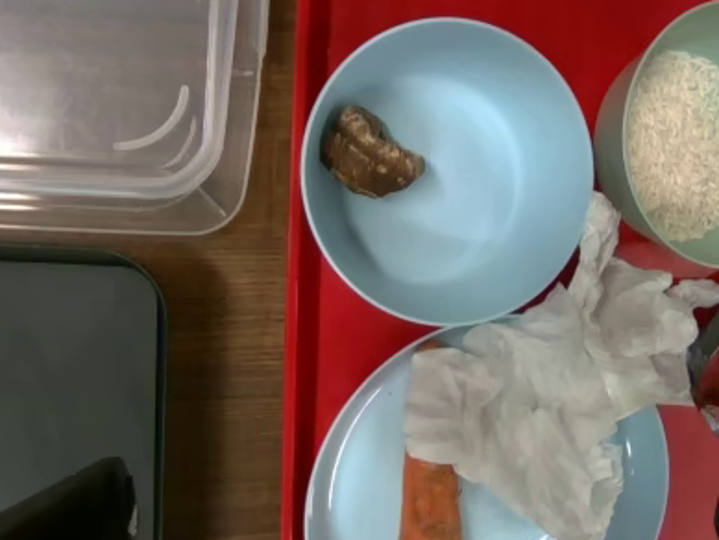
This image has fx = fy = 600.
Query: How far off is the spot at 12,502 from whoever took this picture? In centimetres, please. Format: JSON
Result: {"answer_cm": 26.7}
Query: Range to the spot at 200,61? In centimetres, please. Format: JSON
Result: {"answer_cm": 25.9}
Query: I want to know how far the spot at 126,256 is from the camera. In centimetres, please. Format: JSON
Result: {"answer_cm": 26.6}
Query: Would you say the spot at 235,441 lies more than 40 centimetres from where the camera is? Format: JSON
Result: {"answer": false}
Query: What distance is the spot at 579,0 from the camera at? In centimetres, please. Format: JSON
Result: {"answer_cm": 28.2}
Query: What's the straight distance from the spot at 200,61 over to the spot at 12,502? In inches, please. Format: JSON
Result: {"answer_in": 7.9}
